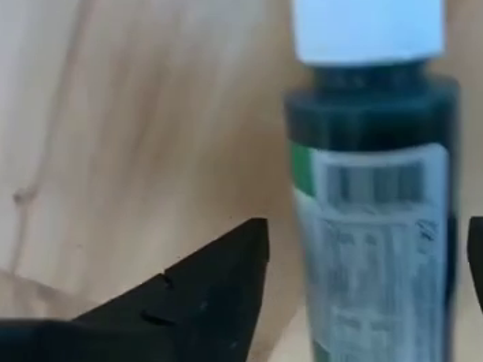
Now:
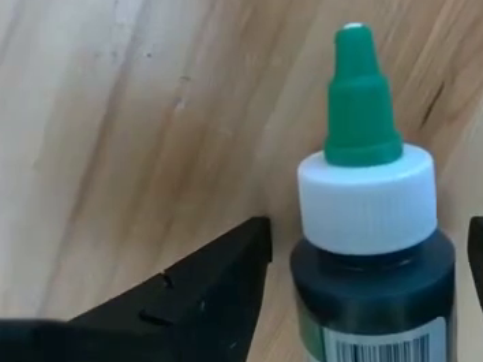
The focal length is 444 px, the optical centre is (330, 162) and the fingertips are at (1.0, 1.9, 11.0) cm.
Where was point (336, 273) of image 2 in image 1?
[329, 96]
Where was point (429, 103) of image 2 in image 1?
out of view
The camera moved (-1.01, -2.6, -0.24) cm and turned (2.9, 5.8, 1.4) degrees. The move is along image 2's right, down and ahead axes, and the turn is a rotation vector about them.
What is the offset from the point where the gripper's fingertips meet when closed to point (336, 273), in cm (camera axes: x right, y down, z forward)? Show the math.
In image 1: (329, 96)
Lens distortion: small
With the camera's turn undone = (329, 96) rotated by (-2.9, -5.8, -1.4) degrees = (283, 119)
Disparity in y = 119 - 273 = -154 px
Pixels from centre = 119 - 162 = -43 px
Depth = (focal length * move down - pixels from centre * move ahead) / disparity = (444 * (-2.6) - (-43) * (-0.24)) / (-154) = (-1154.4 - 10.32) / (-154) = -1164.72 / (-154) = 7.6 cm
Right of the camera = (x - centre x) * depth / focal length = (336 - 330) * 7.6 / 444 = 0.1 cm
Down from the camera = (y - centre y) * depth / focal length = (273 - 162) * 7.6 / 444 = 1.9 cm
From the fingertips = (right, down, depth) - fingertips = (0.1, 1.9, 7.6) - (1.0, 1.9, 11.0) = (-0.9, 0.0, -3.4) cm
Would the fingertips close on that exact spot? maybe
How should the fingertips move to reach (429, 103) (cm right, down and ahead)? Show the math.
In image 1: out of view, so can't triangulate
Estimated depth ~ 9.9 cm
Right of the camera = (x - centre x) * depth / focal length = (429 - 330) * 9.9 / 444 = 2.2 cm
Down from the camera = (y - centre y) * depth / focal length = (103 - 162) * 9.9 / 444 = -1.3 cm
From the fingertips = (right, down, depth) - fingertips = (2.2, -1.3, 9.9) - (1.0, 1.9, 11.0) = (1.2, -3.2, -1.1) cm
Would the fingertips close on that exact spot? no
